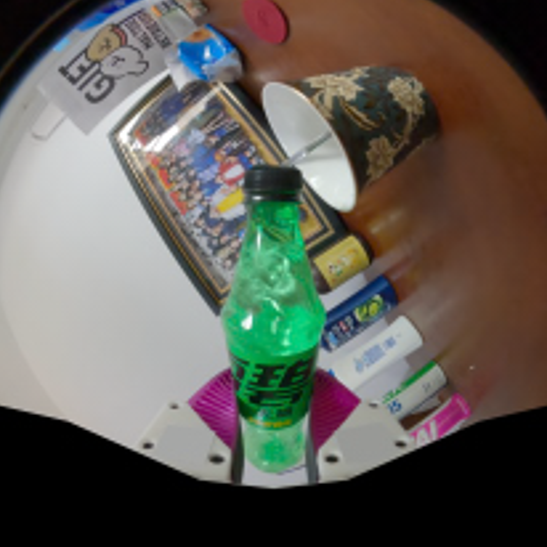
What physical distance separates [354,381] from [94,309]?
78.4cm

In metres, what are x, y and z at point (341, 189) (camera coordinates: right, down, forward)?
(0.047, -0.058, 0.148)

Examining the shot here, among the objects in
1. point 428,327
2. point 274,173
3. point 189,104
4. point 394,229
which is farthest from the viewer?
point 189,104

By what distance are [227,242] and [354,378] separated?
1.270ft

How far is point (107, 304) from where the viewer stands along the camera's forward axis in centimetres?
59.0

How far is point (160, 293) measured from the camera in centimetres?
58.4

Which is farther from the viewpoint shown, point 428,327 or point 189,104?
point 189,104

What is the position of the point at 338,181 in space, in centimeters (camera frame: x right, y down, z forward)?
(4.6, -6.6, 15.3)

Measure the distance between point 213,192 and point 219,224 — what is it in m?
0.073

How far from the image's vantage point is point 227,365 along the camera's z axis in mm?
623

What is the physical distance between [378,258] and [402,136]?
32.7 cm

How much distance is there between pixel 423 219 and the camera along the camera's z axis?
195mm

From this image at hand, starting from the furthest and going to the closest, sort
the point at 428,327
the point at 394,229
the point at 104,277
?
the point at 104,277 → the point at 428,327 → the point at 394,229

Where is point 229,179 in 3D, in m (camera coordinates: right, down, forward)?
(-0.093, -0.202, 0.463)

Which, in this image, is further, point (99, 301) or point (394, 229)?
point (99, 301)

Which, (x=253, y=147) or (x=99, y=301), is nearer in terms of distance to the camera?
(x=253, y=147)

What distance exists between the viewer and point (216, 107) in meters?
0.418

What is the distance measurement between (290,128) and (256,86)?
313 millimetres

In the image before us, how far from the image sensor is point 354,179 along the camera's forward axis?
0.323 ft

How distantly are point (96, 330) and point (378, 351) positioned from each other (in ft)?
2.754

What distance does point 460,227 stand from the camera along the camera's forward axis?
0.144 m

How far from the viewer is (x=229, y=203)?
478 mm

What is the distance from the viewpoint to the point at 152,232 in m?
0.553
